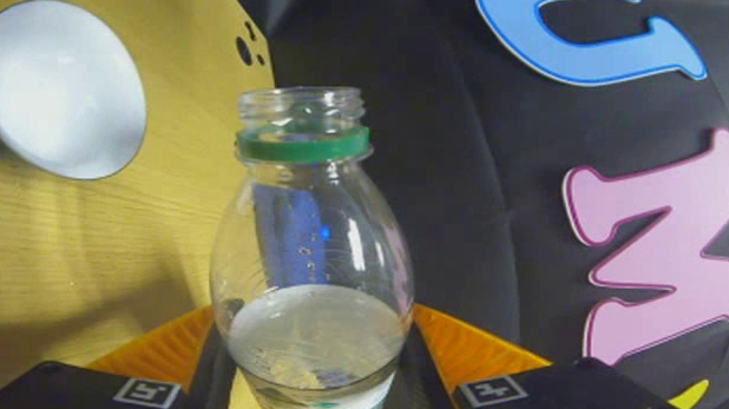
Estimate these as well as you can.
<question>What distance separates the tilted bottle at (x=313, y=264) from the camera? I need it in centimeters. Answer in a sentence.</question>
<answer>Seen from the camera, the tilted bottle at (x=313, y=264) lies at a depth of 9 cm.</answer>
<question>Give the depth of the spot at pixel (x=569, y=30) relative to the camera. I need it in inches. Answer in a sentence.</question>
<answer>Seen from the camera, the spot at pixel (x=569, y=30) lies at a depth of 15 in.</answer>
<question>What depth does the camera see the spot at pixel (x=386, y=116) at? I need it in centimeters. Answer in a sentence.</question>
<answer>Looking through the camera, the spot at pixel (x=386, y=116) is about 49 cm away.</answer>
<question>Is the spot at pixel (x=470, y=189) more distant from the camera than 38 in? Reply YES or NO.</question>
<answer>NO.</answer>
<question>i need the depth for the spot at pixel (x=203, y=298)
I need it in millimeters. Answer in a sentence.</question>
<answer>The camera sees the spot at pixel (x=203, y=298) at a depth of 209 mm.</answer>
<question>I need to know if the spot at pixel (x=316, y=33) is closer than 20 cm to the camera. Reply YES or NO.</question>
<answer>NO.</answer>
